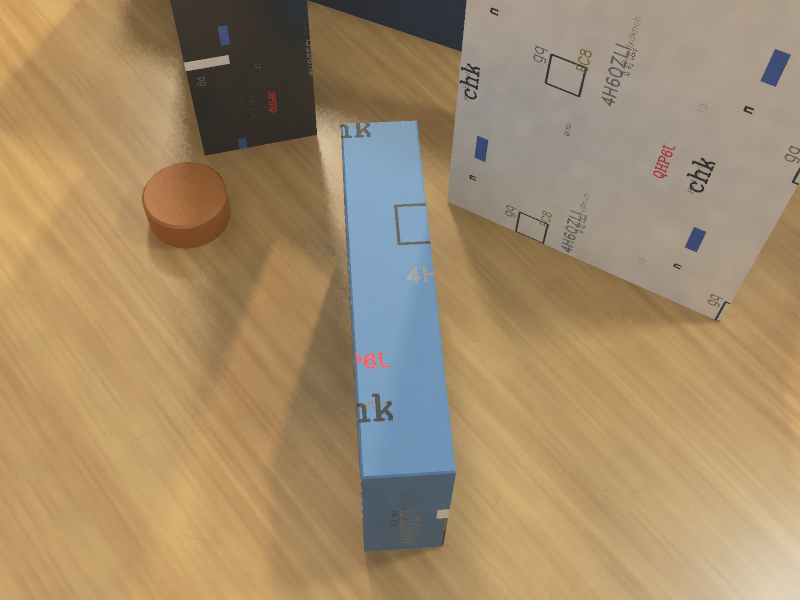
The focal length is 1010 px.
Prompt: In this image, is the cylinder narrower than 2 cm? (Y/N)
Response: N

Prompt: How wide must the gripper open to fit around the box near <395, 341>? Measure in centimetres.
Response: 3.5 cm

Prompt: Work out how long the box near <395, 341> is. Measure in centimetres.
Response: 19.2 cm

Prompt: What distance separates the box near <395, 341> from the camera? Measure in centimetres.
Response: 40.6 cm

